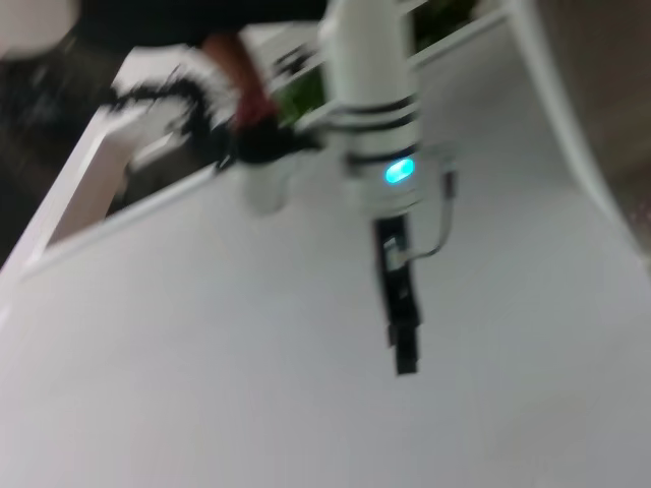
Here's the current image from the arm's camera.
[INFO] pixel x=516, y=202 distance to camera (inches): 29
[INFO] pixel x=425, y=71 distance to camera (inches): 41
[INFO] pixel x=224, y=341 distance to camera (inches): 33
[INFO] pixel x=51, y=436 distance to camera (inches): 34
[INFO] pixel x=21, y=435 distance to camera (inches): 36
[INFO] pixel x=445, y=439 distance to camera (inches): 23
